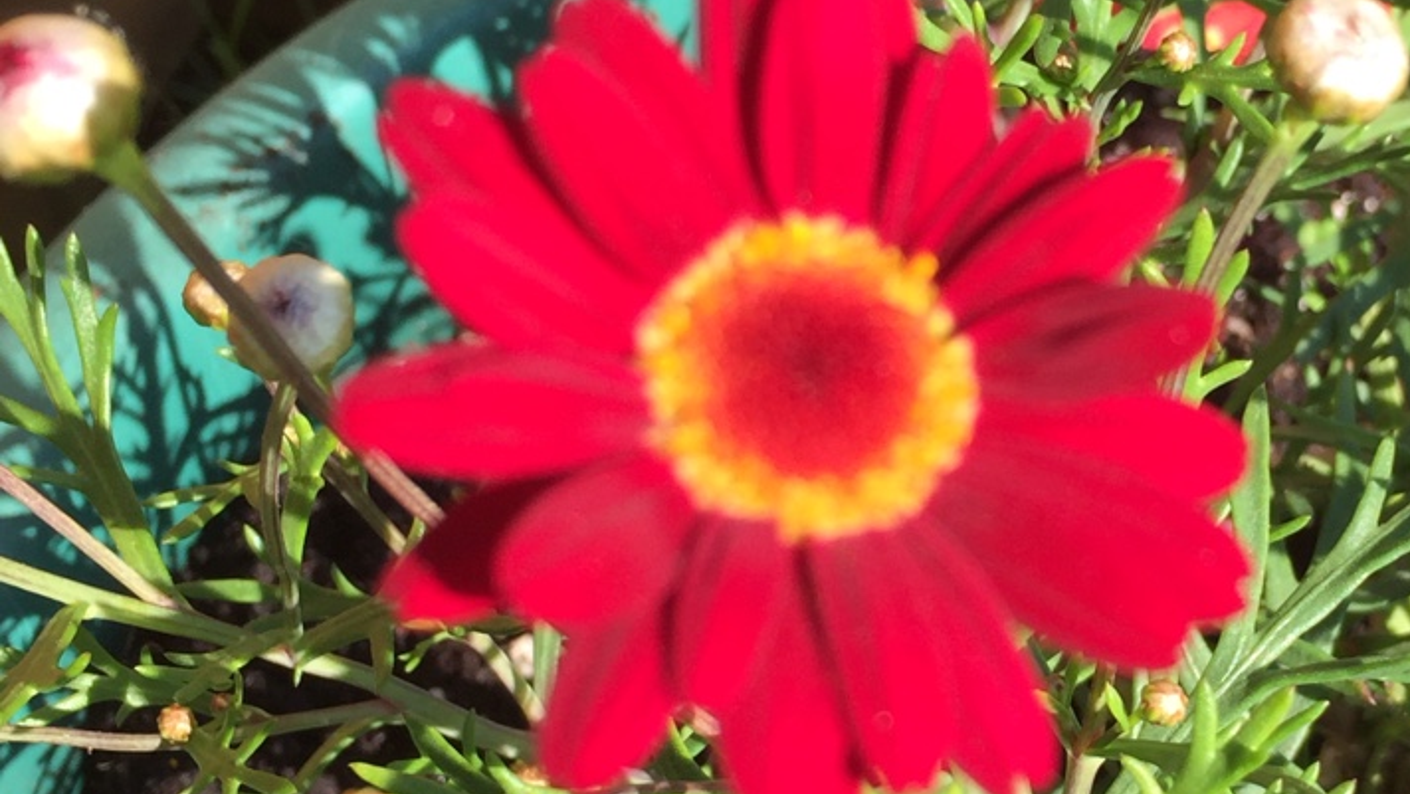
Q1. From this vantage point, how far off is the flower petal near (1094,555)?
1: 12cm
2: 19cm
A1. 1: 12cm

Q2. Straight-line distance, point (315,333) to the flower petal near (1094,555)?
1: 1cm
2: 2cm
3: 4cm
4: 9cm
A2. 3: 4cm

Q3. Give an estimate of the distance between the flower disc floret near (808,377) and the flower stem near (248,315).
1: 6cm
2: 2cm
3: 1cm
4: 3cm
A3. 4: 3cm

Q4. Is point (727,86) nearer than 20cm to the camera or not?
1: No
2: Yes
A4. 2: Yes

